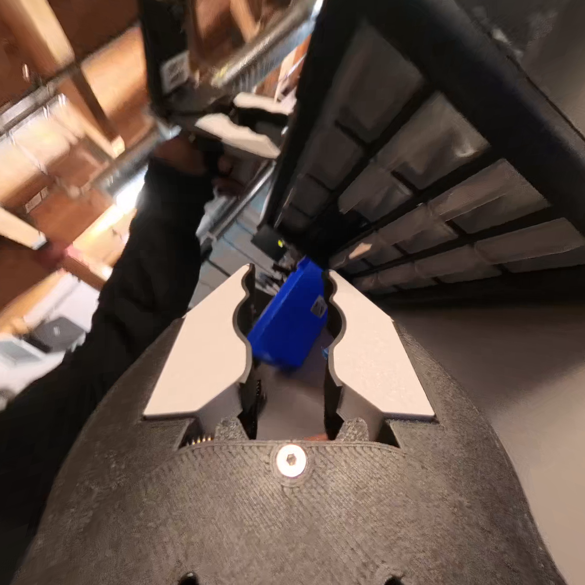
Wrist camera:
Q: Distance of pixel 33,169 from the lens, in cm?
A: 243.0 cm
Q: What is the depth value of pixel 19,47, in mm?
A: 1814 mm
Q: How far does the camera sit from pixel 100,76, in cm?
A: 242.2 cm
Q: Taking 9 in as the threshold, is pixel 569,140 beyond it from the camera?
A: no
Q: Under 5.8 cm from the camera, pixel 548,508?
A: no
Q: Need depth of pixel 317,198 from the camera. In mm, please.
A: 241 mm
